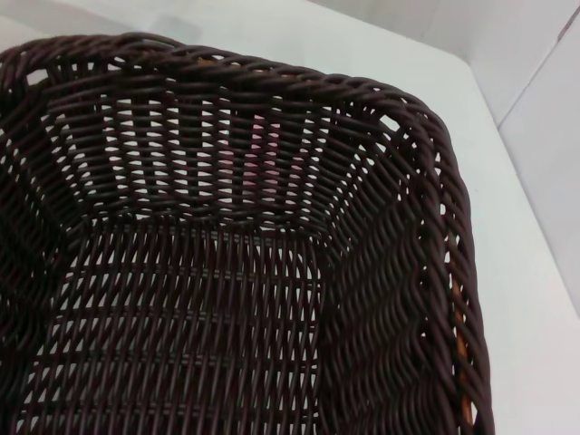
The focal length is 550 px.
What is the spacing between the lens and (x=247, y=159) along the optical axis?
344 millimetres

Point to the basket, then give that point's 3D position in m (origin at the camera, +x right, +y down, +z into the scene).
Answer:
(209, 299), at (-0.054, 0.051, 0.345)

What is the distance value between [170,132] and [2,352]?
14.5 cm

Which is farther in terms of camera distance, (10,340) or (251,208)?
(251,208)

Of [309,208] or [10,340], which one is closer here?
[10,340]

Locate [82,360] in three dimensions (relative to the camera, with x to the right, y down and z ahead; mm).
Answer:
(-115, 76, 299)

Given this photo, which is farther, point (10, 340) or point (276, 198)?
point (276, 198)

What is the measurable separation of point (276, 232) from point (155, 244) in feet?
0.28

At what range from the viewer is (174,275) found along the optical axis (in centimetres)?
35.0

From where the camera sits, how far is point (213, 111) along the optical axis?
31.0 centimetres

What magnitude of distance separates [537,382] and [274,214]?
22.2 centimetres

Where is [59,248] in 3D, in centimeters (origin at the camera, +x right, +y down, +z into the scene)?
(-14.4, 1.8, 33.7)

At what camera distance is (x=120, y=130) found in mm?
319

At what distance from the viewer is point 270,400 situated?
0.31 metres

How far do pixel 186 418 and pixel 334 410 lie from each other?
0.262ft

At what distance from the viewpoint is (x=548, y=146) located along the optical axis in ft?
1.82

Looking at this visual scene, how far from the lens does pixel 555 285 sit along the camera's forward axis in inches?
18.81

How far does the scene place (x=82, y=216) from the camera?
35.7 cm
